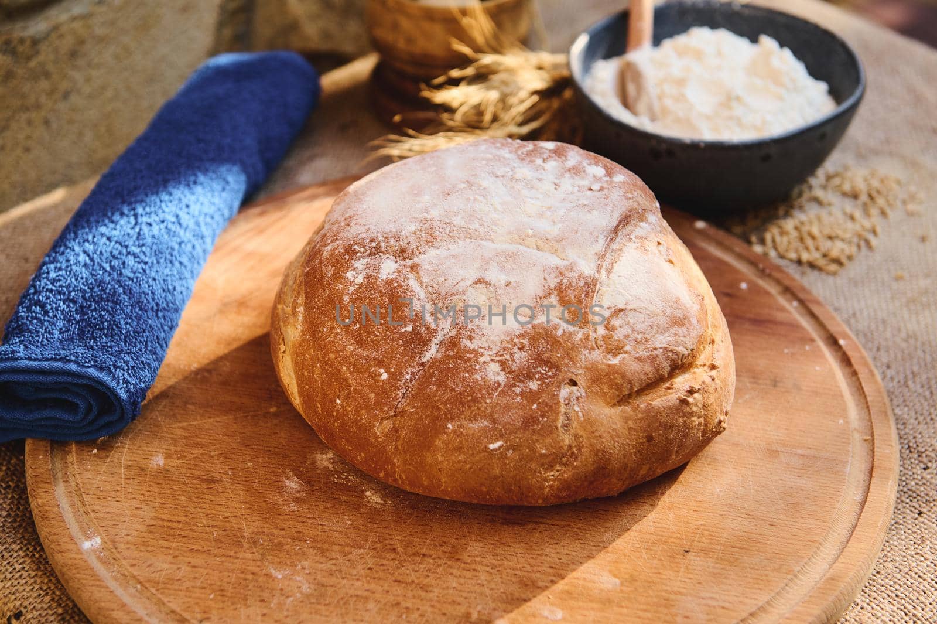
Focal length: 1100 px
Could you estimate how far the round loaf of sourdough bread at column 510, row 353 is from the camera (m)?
around 0.436 m
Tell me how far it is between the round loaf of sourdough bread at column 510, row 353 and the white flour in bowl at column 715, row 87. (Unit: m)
around 0.253 m
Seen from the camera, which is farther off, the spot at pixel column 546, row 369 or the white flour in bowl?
the white flour in bowl
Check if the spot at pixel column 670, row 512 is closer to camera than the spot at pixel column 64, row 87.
yes
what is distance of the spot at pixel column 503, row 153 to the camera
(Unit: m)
around 0.516 m
